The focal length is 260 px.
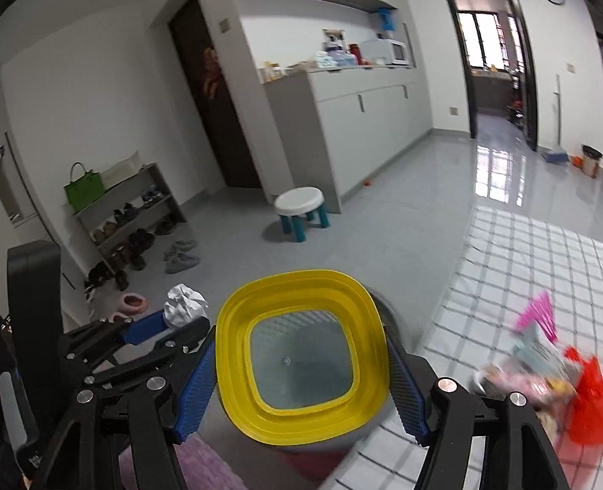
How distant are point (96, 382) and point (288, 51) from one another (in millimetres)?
1785

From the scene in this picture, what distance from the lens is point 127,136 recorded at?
1741mm

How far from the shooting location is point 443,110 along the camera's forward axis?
238.9 centimetres

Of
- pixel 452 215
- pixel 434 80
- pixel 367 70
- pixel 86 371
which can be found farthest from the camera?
pixel 434 80

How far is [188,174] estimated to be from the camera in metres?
2.317

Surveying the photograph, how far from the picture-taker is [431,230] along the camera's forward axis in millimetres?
1212

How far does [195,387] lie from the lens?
7.2 centimetres

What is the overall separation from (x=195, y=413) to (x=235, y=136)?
228.5 centimetres

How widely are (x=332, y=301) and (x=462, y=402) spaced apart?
7.1 cm

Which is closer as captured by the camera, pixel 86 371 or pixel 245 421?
pixel 245 421

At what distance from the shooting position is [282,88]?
122.9cm

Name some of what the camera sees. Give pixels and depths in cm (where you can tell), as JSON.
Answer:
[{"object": "checked table", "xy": [535, 278]}, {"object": "yellow square container", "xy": [236, 329], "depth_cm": 10.9}]

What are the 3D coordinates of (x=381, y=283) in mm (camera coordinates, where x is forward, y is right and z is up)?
(1010, 321, -150)

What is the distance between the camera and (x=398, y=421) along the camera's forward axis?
0.735ft

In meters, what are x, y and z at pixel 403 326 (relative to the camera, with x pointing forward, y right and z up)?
(0.302, 0.128, -0.100)

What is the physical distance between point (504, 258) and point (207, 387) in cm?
48.9

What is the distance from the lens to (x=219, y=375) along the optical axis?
93mm
